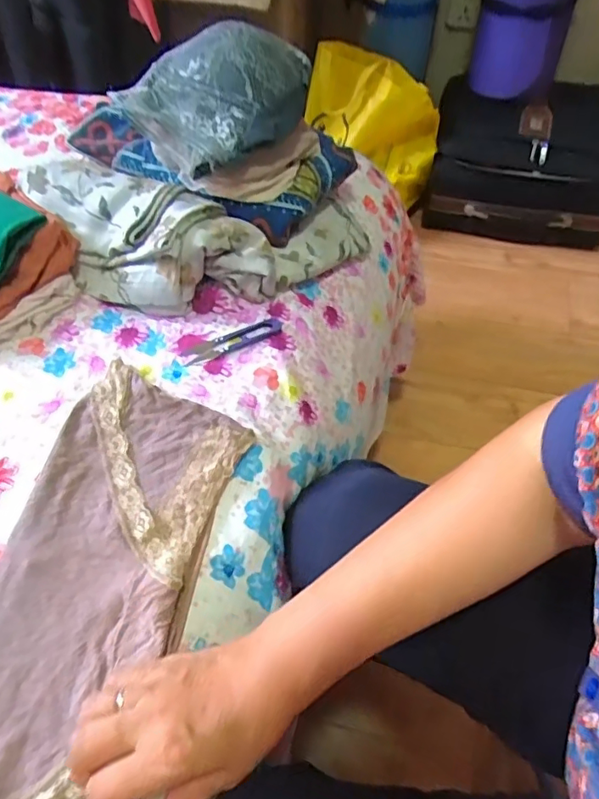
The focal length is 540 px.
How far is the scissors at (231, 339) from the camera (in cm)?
53.4
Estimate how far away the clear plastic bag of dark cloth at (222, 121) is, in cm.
54.1
